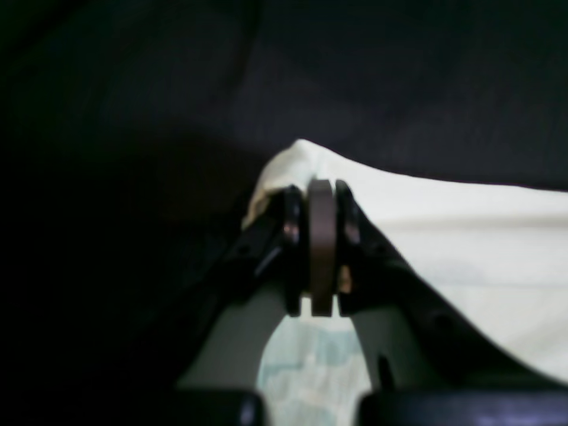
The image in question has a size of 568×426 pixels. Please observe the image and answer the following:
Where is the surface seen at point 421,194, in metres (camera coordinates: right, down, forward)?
(0.075, -0.010, 0.169)

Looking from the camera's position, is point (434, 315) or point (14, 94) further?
point (14, 94)

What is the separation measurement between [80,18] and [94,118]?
62mm

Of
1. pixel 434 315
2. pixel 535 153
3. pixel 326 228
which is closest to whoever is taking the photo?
pixel 434 315

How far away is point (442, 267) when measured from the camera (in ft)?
0.560

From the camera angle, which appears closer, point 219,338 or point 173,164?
point 219,338

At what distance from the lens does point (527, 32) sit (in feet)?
0.531

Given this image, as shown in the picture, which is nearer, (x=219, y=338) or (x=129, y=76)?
(x=219, y=338)

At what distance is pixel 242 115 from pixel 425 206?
115mm

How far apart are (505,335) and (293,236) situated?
6.02 inches

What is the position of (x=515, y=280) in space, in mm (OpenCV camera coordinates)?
(126, 37, 163)

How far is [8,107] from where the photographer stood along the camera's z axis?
21.8 cm

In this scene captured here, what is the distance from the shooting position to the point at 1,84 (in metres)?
0.219

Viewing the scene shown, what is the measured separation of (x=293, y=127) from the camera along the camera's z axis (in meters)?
0.183

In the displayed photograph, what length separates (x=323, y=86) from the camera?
18.0 centimetres

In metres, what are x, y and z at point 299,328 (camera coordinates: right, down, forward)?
(0.009, 0.065, 0.180)

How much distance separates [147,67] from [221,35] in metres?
0.048

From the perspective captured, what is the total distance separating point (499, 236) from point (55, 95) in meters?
0.274

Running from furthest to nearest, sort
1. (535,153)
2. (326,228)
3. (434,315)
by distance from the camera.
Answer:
1. (535,153)
2. (326,228)
3. (434,315)

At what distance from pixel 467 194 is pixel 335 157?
0.245 ft

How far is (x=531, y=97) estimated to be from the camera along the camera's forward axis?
0.525 ft

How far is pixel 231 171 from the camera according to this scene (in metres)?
0.189

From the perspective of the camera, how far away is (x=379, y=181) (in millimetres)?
172
